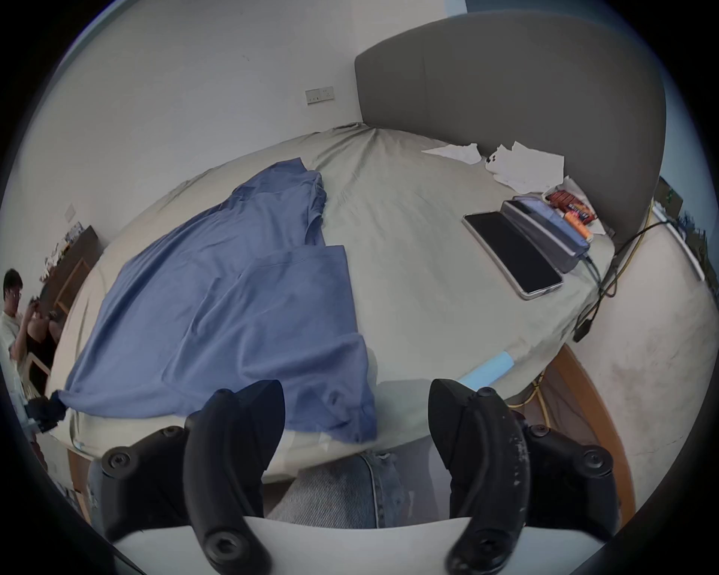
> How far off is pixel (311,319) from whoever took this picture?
About 7.5 inches.
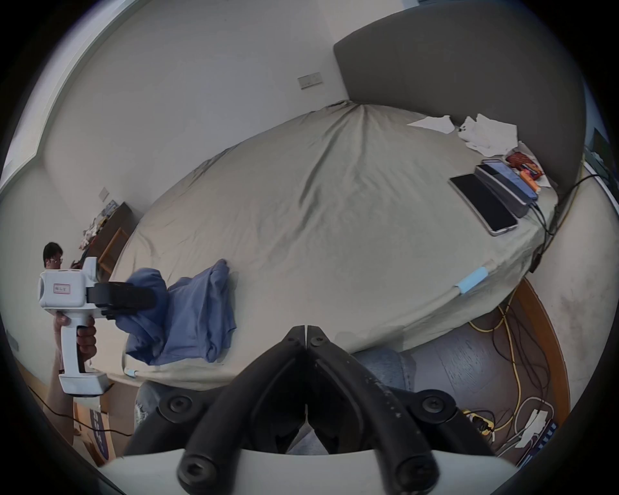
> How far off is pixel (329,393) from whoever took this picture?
About 2.5 inches.
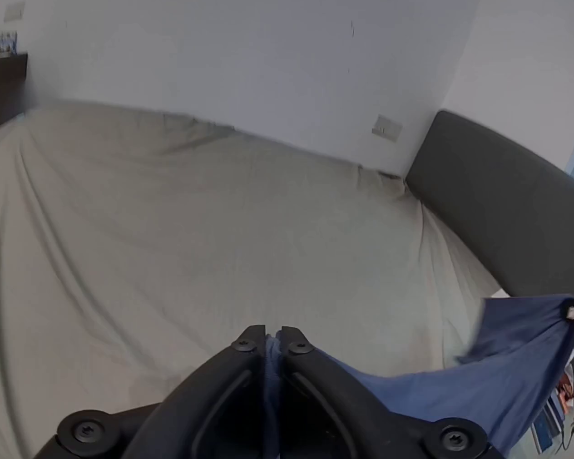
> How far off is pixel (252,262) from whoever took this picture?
About 19.6 inches.
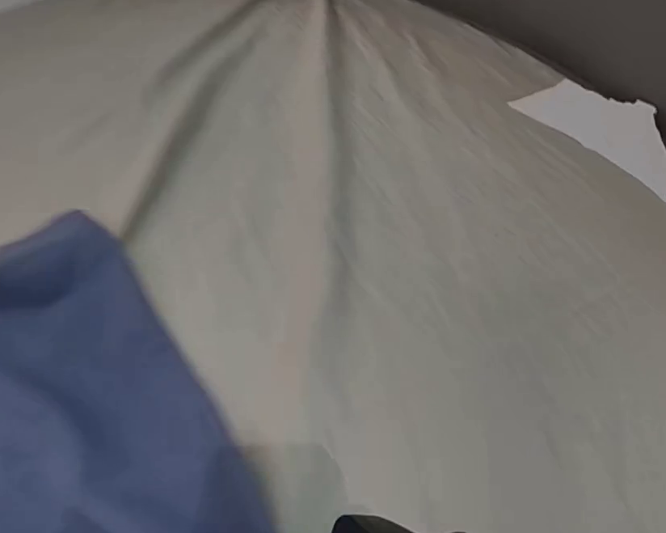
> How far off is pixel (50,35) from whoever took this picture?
About 21.3 inches.
